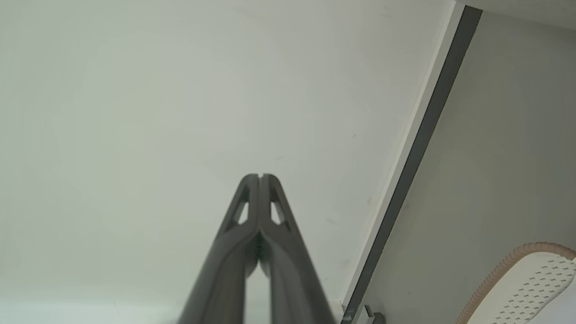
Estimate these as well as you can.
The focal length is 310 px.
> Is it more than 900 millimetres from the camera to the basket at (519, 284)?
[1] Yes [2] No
2
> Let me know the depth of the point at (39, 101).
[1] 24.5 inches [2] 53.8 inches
1
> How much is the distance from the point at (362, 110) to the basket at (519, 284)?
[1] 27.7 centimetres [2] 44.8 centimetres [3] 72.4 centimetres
2
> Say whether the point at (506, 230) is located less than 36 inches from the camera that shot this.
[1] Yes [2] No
1
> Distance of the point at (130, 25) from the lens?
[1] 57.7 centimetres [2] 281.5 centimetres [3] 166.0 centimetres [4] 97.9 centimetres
1
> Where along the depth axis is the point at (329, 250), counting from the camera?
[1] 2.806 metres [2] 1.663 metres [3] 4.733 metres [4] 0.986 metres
4
